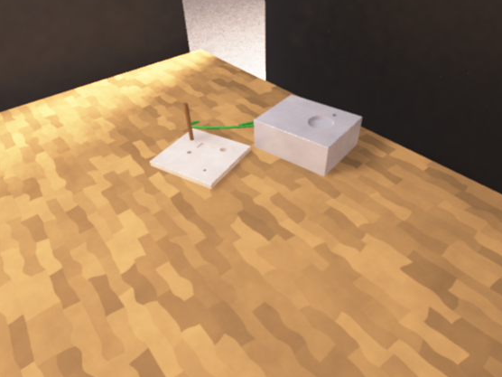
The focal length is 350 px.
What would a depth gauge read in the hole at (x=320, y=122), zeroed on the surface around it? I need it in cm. 0.7
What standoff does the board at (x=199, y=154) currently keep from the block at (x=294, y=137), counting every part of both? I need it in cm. 1.2
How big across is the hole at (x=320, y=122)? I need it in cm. 4.1
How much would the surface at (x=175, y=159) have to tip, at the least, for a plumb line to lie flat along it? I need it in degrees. 90
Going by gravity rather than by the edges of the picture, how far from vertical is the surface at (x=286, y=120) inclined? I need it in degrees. 90
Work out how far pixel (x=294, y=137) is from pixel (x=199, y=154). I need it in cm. 16.0
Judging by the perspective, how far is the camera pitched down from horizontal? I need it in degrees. 41
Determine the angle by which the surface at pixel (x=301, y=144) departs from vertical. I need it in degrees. 0
